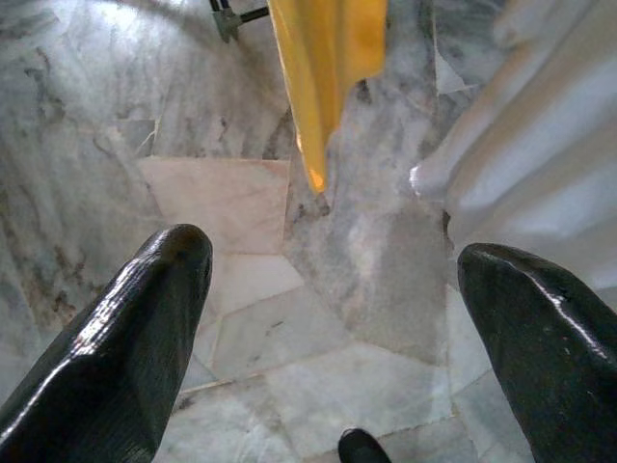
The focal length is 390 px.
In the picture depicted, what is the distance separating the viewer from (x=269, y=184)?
31.25 inches

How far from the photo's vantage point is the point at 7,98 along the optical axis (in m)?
0.910

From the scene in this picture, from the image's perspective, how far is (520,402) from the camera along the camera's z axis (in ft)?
0.252

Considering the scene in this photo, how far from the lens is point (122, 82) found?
900 millimetres

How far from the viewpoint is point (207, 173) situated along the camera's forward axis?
810 millimetres

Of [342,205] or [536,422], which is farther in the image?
[342,205]

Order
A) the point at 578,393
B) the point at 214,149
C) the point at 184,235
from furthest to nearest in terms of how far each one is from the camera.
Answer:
the point at 214,149 > the point at 184,235 > the point at 578,393

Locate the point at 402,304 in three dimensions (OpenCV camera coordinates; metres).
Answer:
(0.165, 0.132, 0.708)

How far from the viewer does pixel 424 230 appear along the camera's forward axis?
74.7 cm

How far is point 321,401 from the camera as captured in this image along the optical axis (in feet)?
2.194

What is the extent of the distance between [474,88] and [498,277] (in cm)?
88.1

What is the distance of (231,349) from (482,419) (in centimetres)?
44.5

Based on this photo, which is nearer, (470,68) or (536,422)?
(536,422)

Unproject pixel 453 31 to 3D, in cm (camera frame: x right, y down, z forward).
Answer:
(32.8, -46.3, 89.3)

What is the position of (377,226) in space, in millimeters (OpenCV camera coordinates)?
(127, -10, 754)

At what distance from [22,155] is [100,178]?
20.6 centimetres

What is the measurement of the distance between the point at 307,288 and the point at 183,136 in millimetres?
428

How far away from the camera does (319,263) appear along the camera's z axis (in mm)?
738

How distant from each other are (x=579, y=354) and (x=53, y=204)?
961 mm

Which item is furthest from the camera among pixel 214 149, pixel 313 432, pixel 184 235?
pixel 214 149

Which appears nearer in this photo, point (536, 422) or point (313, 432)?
point (536, 422)

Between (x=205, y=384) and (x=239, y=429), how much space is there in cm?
9.7

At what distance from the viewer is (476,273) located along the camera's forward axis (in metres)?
0.094
